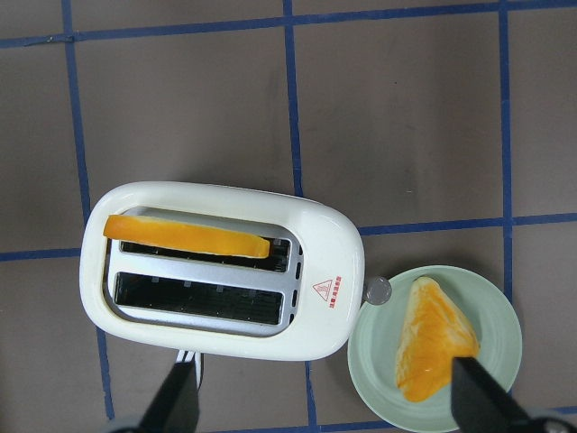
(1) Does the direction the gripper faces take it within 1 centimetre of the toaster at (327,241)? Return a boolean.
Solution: false
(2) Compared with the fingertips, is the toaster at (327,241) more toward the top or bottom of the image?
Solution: top
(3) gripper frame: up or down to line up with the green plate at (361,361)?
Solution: down
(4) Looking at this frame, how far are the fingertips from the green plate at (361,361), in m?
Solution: 0.356
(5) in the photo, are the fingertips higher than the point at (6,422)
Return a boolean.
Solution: true
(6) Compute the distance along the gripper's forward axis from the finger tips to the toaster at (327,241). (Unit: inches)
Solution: 6.5
